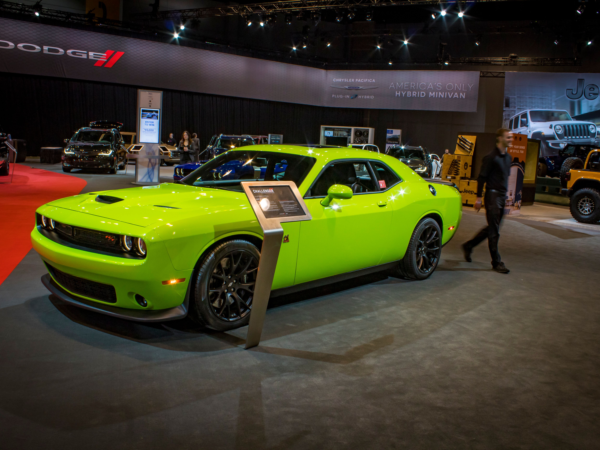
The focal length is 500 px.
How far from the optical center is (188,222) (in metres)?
3.34

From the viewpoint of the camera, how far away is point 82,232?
3512mm

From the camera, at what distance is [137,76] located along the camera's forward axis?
22767 mm

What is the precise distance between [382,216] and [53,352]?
2.97m

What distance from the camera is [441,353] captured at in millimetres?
3630

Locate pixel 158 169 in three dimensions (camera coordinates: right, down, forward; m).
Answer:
(-4.03, -1.59, 14.20)

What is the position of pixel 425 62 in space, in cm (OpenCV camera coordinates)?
(633, -819, 2539)

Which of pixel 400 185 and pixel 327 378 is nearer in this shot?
pixel 327 378

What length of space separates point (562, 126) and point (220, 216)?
20800 mm

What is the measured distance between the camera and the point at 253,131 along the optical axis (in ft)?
93.3

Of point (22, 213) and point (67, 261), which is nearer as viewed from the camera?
point (67, 261)

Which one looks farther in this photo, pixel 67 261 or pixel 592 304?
pixel 592 304

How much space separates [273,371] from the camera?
3164mm

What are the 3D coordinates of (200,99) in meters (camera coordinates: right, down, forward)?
(-5.18, -6.54, 26.11)

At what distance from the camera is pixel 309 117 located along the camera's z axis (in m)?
30.0

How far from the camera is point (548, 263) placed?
6.89 metres

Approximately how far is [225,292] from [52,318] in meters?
1.39

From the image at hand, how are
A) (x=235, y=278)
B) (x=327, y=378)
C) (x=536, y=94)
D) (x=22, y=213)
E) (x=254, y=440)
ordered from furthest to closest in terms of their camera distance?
(x=536, y=94)
(x=22, y=213)
(x=235, y=278)
(x=327, y=378)
(x=254, y=440)

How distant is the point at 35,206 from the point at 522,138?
11.9 meters

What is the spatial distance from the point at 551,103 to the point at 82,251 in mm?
22885

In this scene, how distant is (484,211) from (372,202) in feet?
29.7

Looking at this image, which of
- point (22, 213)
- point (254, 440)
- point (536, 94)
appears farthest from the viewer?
point (536, 94)

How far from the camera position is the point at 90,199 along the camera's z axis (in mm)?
3973
